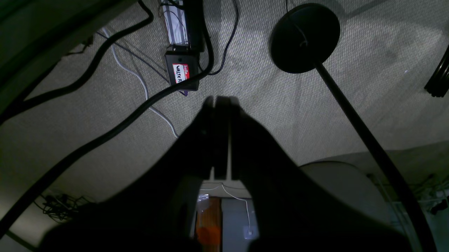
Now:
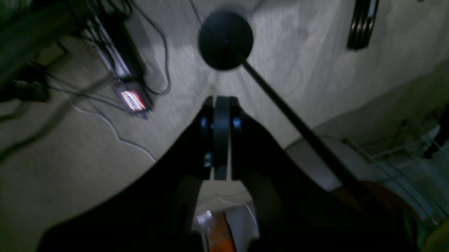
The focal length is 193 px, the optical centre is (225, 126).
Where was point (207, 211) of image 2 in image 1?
[206, 194]
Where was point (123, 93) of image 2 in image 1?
[175, 65]
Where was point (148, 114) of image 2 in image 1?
[187, 91]
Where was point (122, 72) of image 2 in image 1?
[179, 40]
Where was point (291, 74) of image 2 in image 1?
[353, 97]
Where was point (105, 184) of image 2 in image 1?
[120, 142]
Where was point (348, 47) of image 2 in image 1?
[425, 88]
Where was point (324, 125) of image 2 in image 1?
[357, 155]
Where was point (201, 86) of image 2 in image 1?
[254, 79]
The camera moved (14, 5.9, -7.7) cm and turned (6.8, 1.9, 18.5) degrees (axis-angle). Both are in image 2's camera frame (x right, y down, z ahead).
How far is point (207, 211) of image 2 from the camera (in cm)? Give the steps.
Match in image 1: (206, 194)
Lens distortion: small
Corrected for the turn = (206, 194) rotated by (-6.8, -1.9, -18.5) degrees = (226, 225)
Parallax in x = 226 − 207 = 19 px
Pixels from centre = 226 − 225 = 1 px
Depth = (focal length × move right − pixels from centre × move ahead) ÷ parallax = (193 × 14 − 1 × (-7.7)) ÷ 19 = (2702 − (-7.7)) ÷ 19 = 2709.7 ÷ 19 = 142.6 cm
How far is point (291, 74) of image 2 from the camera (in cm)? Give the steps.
Match in image 1: (353, 97)
Lens distortion: small
Corrected for the turn = (353, 97) rotated by (-6.8, -1.9, -18.5) degrees = (330, 84)
Parallax in x = 330 − 291 = 39 px
Pixels from centre = 330 − 225 = 105 px
Depth = (focal length × move right − pixels from centre × move ahead) ÷ parallax = (193 × 14 − 105 × (-7.7)) ÷ 39 = (2702 − (-808.5)) ÷ 39 = 3510.5 ÷ 39 = 90.0 cm
